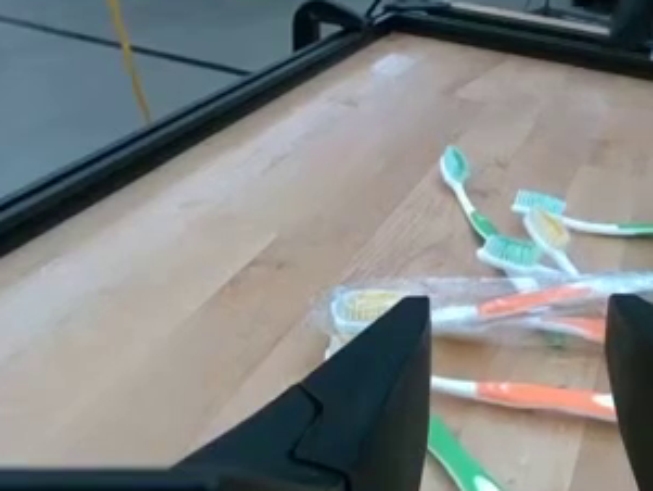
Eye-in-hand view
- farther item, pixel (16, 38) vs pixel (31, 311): pixel (16, 38)
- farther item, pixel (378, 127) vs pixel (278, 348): pixel (378, 127)
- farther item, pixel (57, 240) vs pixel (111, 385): pixel (57, 240)
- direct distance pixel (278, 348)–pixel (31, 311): 119mm
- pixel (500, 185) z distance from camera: 466mm
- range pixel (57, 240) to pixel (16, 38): 3411mm
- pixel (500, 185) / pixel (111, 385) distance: 273mm
